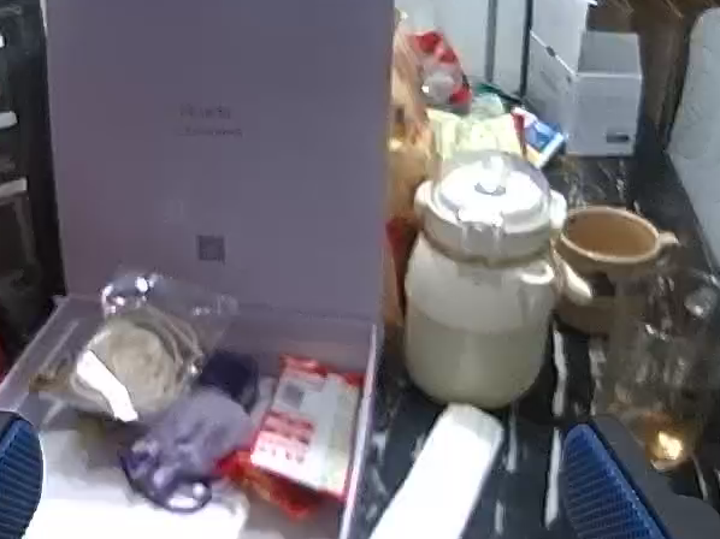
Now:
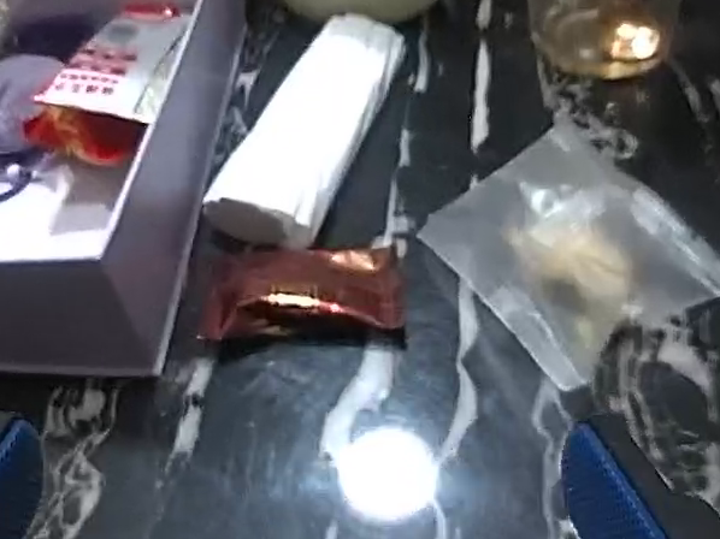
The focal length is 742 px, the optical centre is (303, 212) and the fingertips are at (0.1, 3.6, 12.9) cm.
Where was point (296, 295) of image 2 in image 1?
out of view
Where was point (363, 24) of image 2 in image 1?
[475, 415]
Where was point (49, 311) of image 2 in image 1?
out of view
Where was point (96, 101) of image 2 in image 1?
[293, 469]
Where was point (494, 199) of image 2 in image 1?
out of view
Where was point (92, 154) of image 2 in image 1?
[279, 501]
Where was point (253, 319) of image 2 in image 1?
out of view
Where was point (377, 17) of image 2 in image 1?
[484, 408]
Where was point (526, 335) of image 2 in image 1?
out of view
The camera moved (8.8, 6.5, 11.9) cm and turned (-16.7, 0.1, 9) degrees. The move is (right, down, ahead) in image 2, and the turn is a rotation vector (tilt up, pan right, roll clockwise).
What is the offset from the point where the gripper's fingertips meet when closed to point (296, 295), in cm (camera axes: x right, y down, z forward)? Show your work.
Same point in image 1: out of view, so can't triangulate
Depth by eye: about 24.5 cm
Right of the camera = (x - centre x) * depth / focal length = (296 - 303) * 24.5 / 742 = -0.2 cm
Down from the camera = (y - centre y) * depth / focal length = (295 - 212) * 24.5 / 742 = 2.7 cm
Offset = (right, down, depth) - fingertips = (-0.2, 2.7, 24.5) - (0.1, 3.6, 12.9) = (-0.3, -0.9, 11.6) cm
If I closed now, would that point be between the fingertips? no
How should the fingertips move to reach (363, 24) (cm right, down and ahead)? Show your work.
Same point in image 1: (475, 415)
Lens distortion: too large to triangulate
Depth by eye: about 34.2 cm
Right of the camera: about 2.8 cm
Down from the camera: about -8.9 cm
Offset = (right, down, depth) - fingertips = (2.8, -8.9, 34.2) - (0.1, 3.6, 12.9) = (2.7, -12.5, 21.3) cm
If I closed now, would that point be between the fingertips? no
